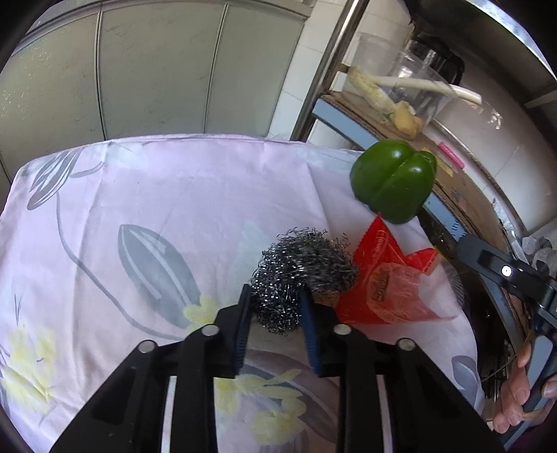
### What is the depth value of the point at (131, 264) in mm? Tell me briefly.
Maybe 118 mm.

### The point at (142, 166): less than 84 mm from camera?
Nope

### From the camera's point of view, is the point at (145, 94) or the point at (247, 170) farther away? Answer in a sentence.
That's the point at (145, 94).

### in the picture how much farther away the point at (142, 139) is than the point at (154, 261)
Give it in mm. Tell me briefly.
Around 39 mm deeper.

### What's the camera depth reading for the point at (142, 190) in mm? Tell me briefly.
Estimated at 150 mm.

